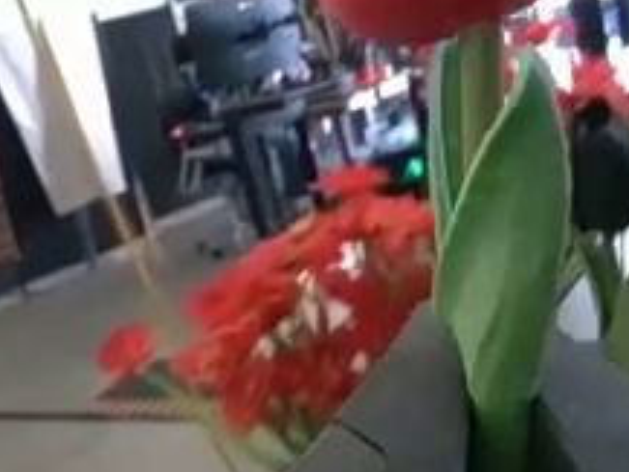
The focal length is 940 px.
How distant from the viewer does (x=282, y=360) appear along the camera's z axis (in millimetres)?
379

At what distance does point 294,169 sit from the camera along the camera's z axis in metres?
4.221

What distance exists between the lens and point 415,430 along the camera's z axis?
7.3 centimetres

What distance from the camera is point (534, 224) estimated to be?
3.34 inches

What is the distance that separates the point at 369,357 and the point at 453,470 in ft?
1.081

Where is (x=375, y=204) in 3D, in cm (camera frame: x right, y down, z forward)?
(2.7, -1.4, 40.6)

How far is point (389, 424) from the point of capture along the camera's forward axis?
74mm

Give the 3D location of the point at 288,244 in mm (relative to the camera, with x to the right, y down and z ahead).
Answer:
(-10, 3, 390)

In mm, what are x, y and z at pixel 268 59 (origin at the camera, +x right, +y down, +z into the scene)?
(-200, -800, 4246)

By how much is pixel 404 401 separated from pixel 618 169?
0.229 m

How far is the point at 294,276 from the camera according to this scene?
14.73 inches

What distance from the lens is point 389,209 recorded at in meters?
0.399

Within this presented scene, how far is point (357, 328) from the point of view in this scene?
395 millimetres

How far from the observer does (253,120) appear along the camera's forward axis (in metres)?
4.150
